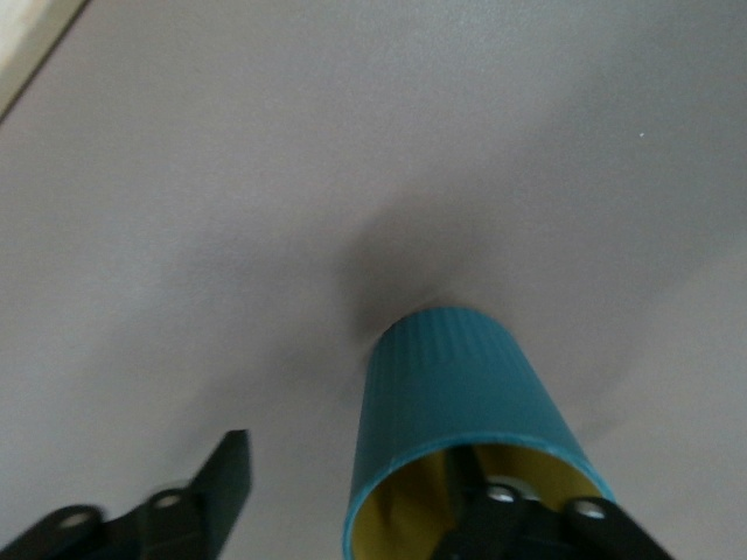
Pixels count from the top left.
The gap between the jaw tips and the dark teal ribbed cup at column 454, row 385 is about 4.8 cm.
